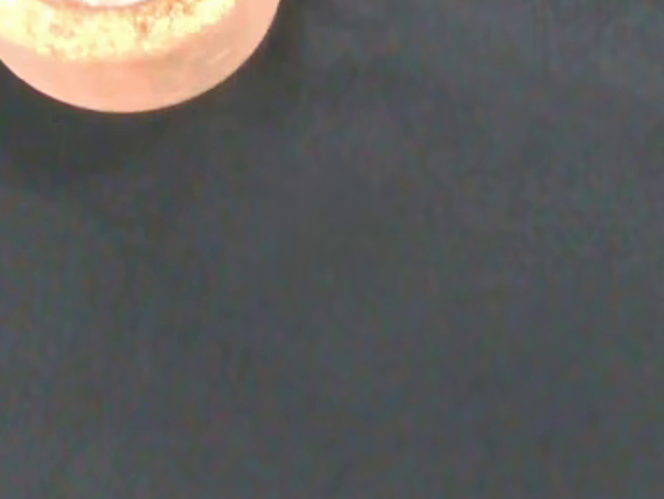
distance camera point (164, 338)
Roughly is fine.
Roughly 11 inches
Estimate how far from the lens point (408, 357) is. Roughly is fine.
Roughly 11 inches
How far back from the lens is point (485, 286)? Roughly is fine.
Roughly 11 inches
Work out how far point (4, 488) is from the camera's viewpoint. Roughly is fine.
Roughly 11 inches
